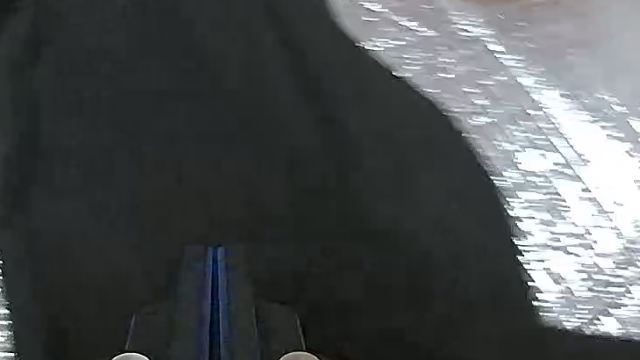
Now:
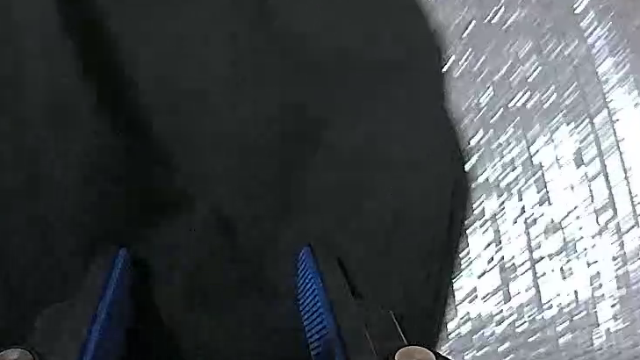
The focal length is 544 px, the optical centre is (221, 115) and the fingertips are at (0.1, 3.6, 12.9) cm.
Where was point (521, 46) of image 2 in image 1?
[469, 87]
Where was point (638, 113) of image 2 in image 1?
[560, 100]
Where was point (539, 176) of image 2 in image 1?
[510, 161]
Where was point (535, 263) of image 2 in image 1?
[532, 209]
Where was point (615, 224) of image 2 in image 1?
[572, 172]
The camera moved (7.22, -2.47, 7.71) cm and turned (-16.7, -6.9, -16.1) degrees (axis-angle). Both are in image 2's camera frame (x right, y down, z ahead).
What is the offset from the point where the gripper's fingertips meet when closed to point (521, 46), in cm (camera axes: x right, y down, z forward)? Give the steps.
In image 1: (469, 87)
Lens distortion: too large to triangulate
Depth by eye: about 19.4 cm
Right of the camera: about 12.1 cm
Down from the camera: about -2.8 cm
From the fingertips = (right, down, depth) - fingertips = (12.1, -2.8, 19.4) - (0.1, 3.6, 12.9) = (12.0, -6.4, 6.5) cm
If I closed now, would that point be between the fingertips? no
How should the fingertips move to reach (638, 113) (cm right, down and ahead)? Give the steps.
In image 1: (560, 100)
Lens distortion: too large to triangulate
Depth by eye: about 19.3 cm
Right of the camera: about 19.0 cm
Down from the camera: about -0.1 cm
From the fingertips = (right, down, depth) - fingertips = (19.0, -0.1, 19.3) - (0.1, 3.6, 12.9) = (18.9, -3.7, 6.4) cm
If I closed now, would that point be between the fingertips? no
